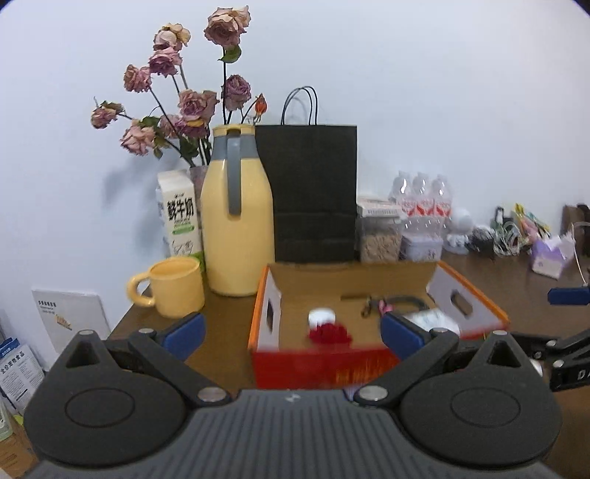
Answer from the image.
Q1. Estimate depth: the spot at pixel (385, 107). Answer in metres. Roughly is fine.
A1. 0.65 metres

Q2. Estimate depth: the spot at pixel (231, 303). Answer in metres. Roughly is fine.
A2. 0.48 metres

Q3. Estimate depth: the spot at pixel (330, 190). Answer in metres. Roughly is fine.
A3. 0.60 metres

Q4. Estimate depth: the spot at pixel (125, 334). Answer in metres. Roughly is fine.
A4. 0.37 metres

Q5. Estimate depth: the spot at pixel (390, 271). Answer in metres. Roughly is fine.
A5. 0.48 metres

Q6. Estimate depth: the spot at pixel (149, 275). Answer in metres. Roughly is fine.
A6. 0.42 metres

